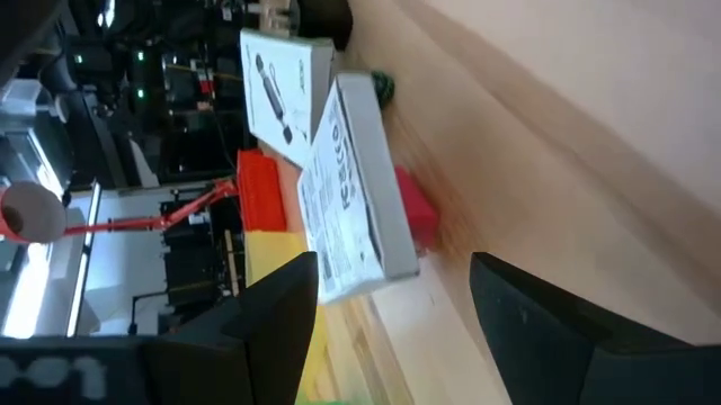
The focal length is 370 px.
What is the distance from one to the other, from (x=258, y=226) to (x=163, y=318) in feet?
13.322

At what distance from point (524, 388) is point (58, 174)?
19.033 ft

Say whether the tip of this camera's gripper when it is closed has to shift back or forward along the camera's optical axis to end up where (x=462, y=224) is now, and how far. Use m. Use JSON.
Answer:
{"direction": "forward", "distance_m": 0.055}

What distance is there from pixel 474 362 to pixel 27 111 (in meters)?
5.496

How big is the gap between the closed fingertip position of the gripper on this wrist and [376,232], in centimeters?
2.5

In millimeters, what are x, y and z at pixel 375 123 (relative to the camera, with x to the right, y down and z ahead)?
(5, -33, 147)

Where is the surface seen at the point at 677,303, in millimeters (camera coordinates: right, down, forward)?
(77, 24, 88)

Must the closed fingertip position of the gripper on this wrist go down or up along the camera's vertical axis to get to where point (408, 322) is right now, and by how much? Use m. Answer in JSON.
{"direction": "down", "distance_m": 0.052}

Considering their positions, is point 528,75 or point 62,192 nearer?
point 528,75

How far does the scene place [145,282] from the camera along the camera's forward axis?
13.445 ft

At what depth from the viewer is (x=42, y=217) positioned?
2.270ft

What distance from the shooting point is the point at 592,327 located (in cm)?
6.2

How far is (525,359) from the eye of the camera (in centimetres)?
7.6

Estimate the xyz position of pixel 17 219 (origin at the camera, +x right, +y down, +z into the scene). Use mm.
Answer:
(-620, 24, 648)

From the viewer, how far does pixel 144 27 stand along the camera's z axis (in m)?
0.574

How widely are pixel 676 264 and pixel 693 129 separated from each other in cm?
3.2

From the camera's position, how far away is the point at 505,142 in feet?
0.443

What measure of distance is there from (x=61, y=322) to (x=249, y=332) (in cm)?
483.9

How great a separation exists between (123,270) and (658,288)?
4.993 meters

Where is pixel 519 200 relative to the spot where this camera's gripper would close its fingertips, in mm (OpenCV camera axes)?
(46, -21, 22)

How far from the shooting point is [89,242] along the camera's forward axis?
167.02 inches

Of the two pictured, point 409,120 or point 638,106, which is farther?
point 409,120

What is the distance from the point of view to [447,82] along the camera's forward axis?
6.41 inches

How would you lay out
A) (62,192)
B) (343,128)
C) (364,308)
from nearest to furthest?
1. (343,128)
2. (364,308)
3. (62,192)

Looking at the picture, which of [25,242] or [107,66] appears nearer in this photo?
[107,66]

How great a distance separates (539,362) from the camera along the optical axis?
0.072 metres

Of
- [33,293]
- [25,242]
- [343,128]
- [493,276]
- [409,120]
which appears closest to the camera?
[493,276]
